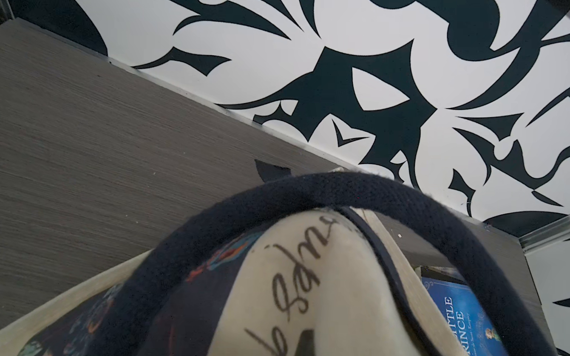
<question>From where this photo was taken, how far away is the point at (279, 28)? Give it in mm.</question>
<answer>Looks like 451 millimetres.</answer>
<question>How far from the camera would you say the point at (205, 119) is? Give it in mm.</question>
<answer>It's about 520 millimetres away.</answer>
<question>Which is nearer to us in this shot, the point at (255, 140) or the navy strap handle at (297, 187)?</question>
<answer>The nearer one is the navy strap handle at (297, 187).</answer>
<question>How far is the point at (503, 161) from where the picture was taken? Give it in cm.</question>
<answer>About 55.0 centimetres.</answer>
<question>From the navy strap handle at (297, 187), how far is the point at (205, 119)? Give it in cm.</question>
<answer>They're about 46.7 centimetres apart.</answer>
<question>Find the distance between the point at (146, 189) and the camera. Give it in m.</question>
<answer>I'd say 0.418 metres.</answer>
